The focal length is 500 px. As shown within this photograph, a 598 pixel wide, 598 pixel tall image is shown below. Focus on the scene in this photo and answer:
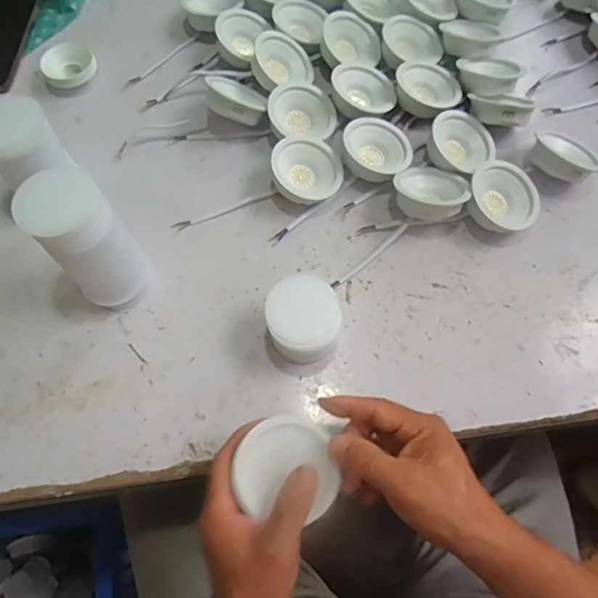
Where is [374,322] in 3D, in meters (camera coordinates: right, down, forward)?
(0.068, 0.021, 0.450)

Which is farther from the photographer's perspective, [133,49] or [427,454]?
[133,49]

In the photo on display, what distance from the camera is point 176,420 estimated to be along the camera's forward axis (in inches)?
16.42

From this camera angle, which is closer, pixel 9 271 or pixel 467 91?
pixel 9 271

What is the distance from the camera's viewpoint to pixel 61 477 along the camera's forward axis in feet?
1.316

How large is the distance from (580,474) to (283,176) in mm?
999

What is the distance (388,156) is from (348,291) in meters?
0.154

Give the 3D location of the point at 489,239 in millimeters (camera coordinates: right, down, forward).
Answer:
(185, -58, 484)

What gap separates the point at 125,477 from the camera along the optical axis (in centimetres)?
39.7

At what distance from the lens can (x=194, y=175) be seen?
1.687ft

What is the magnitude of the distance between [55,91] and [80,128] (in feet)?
0.239

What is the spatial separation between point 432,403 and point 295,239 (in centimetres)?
19.7

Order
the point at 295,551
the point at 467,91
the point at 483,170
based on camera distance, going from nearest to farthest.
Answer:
the point at 295,551
the point at 483,170
the point at 467,91

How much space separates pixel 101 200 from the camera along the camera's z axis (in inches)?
14.93

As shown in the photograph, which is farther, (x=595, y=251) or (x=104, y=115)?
(x=104, y=115)

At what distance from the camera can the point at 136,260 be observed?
45.7 centimetres

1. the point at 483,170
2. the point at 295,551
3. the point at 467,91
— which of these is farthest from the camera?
the point at 467,91

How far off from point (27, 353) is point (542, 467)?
1.785 ft

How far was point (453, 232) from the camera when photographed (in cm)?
48.6

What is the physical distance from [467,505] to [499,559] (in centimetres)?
3.5

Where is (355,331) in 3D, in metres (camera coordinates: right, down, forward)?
(0.051, 0.029, 0.447)

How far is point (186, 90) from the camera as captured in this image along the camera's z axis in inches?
21.79

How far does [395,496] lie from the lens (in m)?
0.313
